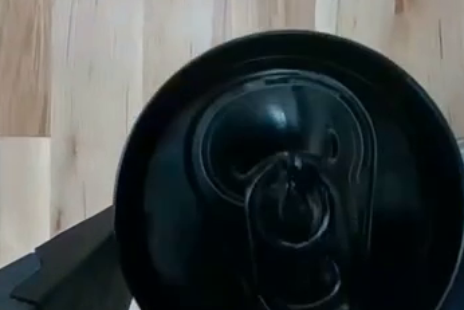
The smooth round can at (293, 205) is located 3cm from the end effector's fingertips.
